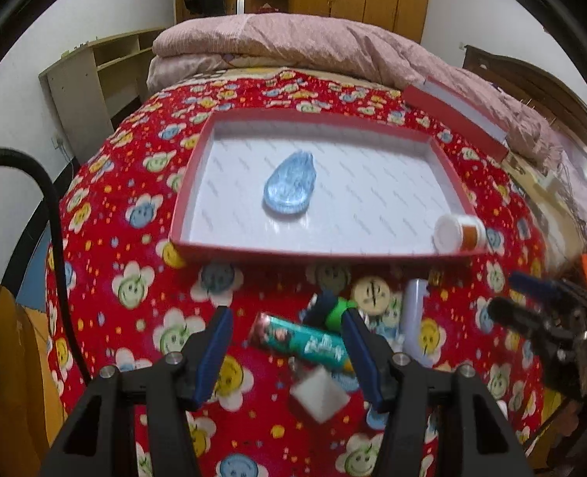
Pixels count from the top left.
Query: Can you tell me whether the white block @ 320,397 or the pale tube @ 414,314 is closer to the camera?
Result: white block
Query: Compute the norm of the vector from the pale tube @ 414,314 to the white block @ 320,397. Measure in inches. Leave out the unit.
Result: 3.6
Query: Say which is nearer to the lens: the shallow red box @ 186,222 or the red box lid @ 454,113.
Result: shallow red box
